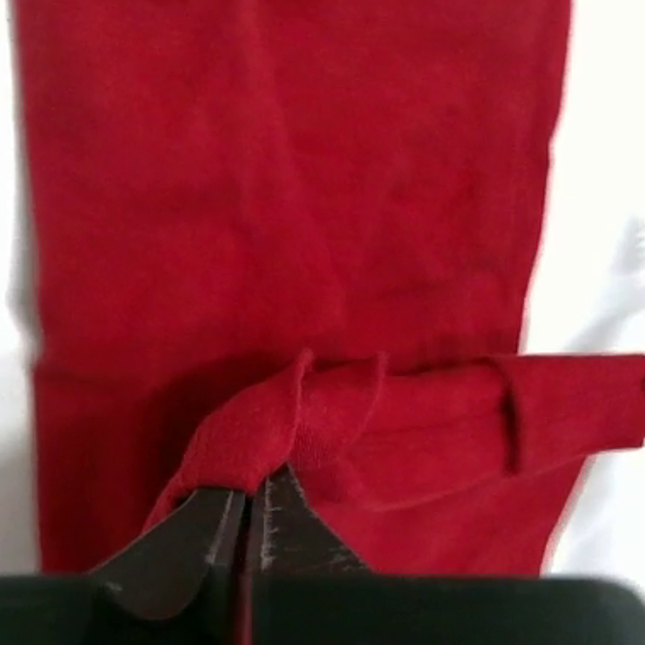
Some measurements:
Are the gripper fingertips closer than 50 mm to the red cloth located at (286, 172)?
nope
